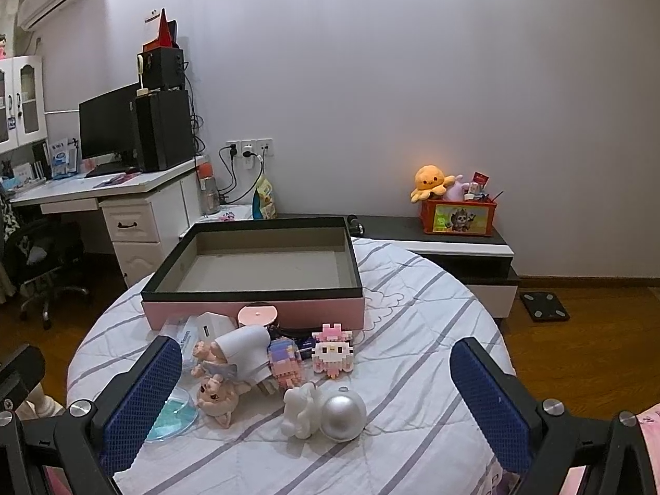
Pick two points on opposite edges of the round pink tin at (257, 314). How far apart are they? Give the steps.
Physical span ≈ 4.5 cm
Opposite edges: (238, 314), (278, 316)
Apparent span = √((278 − 238)² + (316 − 314)²) = 40 px
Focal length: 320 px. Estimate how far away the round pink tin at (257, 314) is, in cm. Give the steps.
Distance from the camera = focal length × physical span / apparent span = 320 × 4.5 / 40 = 36.0 cm
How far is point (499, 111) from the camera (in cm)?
124.9
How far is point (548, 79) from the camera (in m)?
1.11
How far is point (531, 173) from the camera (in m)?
1.34
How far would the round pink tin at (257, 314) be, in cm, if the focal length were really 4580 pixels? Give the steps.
Distance from the camera = focal length × physical span / apparent span = 4580 × 4.5 / 40 = 515.2 cm
